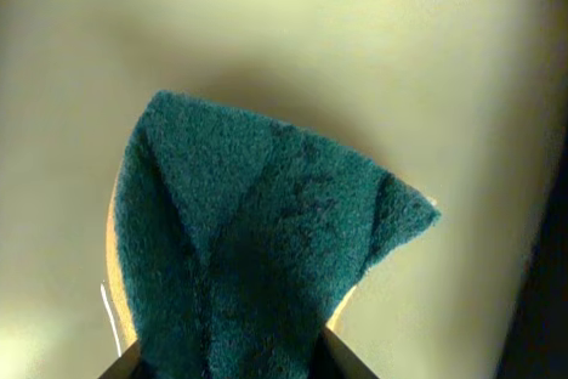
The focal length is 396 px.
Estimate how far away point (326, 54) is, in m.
0.10
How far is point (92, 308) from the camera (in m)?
0.11
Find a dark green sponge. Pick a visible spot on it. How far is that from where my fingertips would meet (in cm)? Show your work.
Where the fingertips would meet: at (236, 349), depth ≈ 9.5 cm
Dark green sponge: at (239, 270), depth ≈ 9.0 cm
Forward = object depth − fingertip depth = 9.0 − 9.5 = -0.5 cm
Right of the fingertips ≈ 0.1 cm
Down from the fingertips ≈ -2.0 cm
Straight-line distance = √(forward² + right² + down²) = √((-0.5)² + 0.1² + (-2.0)²) = 2.1 cm
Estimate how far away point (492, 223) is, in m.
0.11
